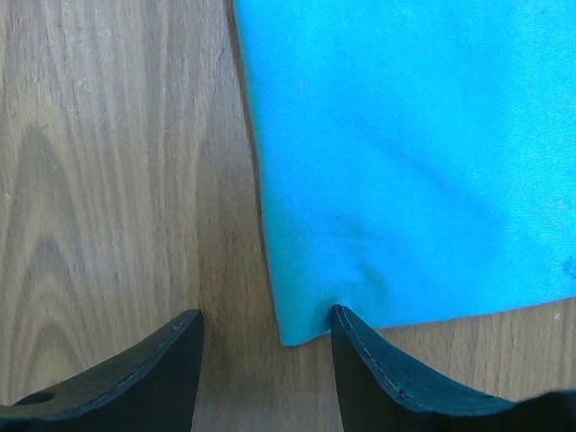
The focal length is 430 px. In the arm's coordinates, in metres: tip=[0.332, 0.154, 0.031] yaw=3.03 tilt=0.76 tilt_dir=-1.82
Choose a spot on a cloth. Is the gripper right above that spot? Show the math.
Cloth: pixel (442, 137)
Going straight down, the gripper lands at: (264, 314)
Gap right in the image: about 0.061 m
Gap up in the image: about 0.060 m
Image right, in the arm's axes = (cos(yaw), sin(yaw)) = (cos(3.03), sin(3.03)) = (-0.994, 0.111)
Image up, in the arm's axes = (-sin(yaw), cos(yaw)) = (-0.111, -0.994)
Move = gap right * image right + gap up * image up = 0.061 * (-0.994, 0.111) + 0.060 * (-0.111, -0.994) = (-0.067, -0.053) m
Goal = tip + move = (0.332, 0.154) + (-0.067, -0.053) = (0.265, 0.101) m
Length of the move = sqrt((-0.067)^2 + (-0.053)^2) = 0.085 m
Lined up (within 0.02 m)? 0.085 >= 0.02, so no
